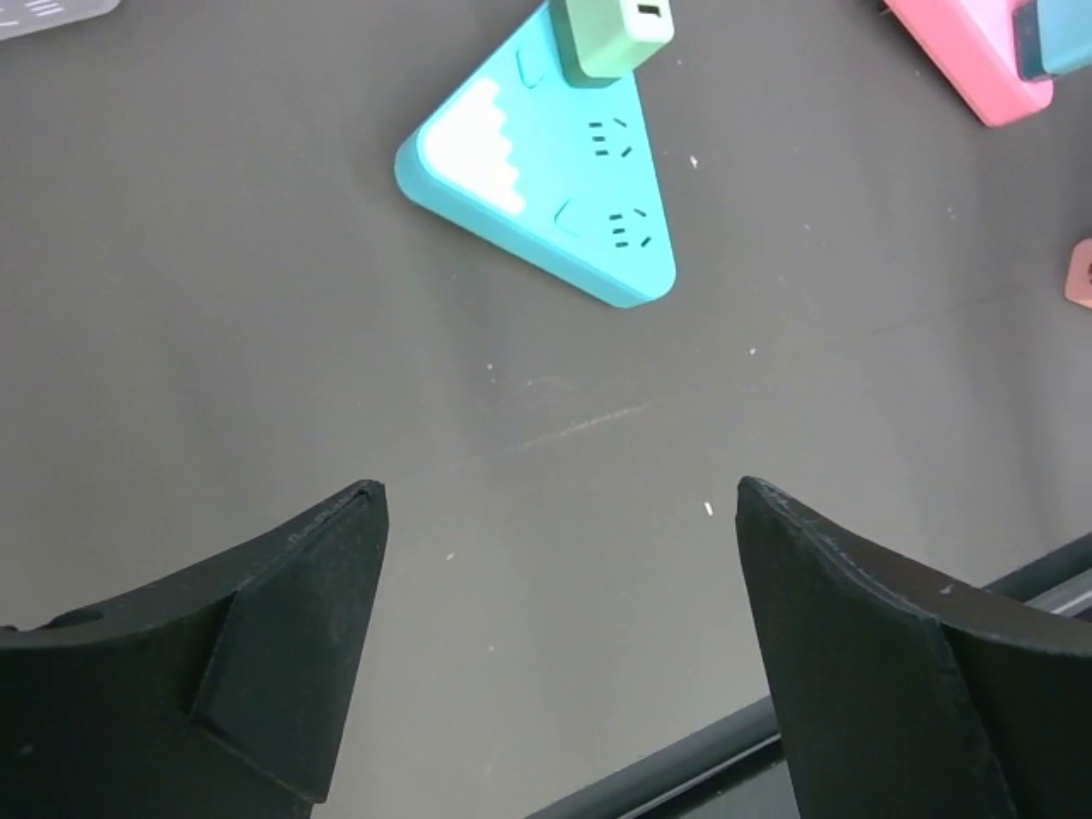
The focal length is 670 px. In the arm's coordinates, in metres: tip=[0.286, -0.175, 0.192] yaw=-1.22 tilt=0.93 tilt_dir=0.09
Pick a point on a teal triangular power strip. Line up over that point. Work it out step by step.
Teal triangular power strip: pixel (533, 161)
Where the gripper would land: (441, 457)
Offset right in the picture ≈ 0.032 m
Offset up in the picture ≈ 0.128 m
Picture right, in the arm's axes = (cos(yaw), sin(yaw)) = (cos(-1.22), sin(-1.22)) = (0.344, -0.939)
Picture up, in the arm's axes = (-sin(yaw), cos(yaw)) = (0.939, 0.344)
Move = offset right * picture right + offset up * picture up = 0.032 * (0.344, -0.939) + 0.128 * (0.939, 0.344) = (0.131, 0.014) m
New position = tip + move = (0.286, -0.175) + (0.131, 0.014) = (0.417, -0.161) m
Distance to move = sqrt(0.131^2 + 0.014^2) = 0.132 m
Lined up to begin with (within 0.02 m)? 0.132 >= 0.02, so no
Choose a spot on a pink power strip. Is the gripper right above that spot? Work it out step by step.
Pink power strip: pixel (968, 38)
Where the gripper would land: (441, 457)
Offset right in the picture ≈ 0.283 m
Offset up in the picture ≈ 0.229 m
Picture right, in the arm's axes = (cos(yaw), sin(yaw)) = (cos(-1.22), sin(-1.22)) = (0.344, -0.939)
Picture up, in the arm's axes = (-sin(yaw), cos(yaw)) = (0.939, 0.344)
Move = offset right * picture right + offset up * picture up = 0.283 * (0.344, -0.939) + 0.229 * (0.939, 0.344) = (0.312, -0.187) m
New position = tip + move = (0.286, -0.175) + (0.312, -0.187) = (0.598, -0.362) m
Distance to move = sqrt(0.312^2 + (-0.187)^2) = 0.364 m
Lined up (within 0.02 m)? 0.364 >= 0.02, so no
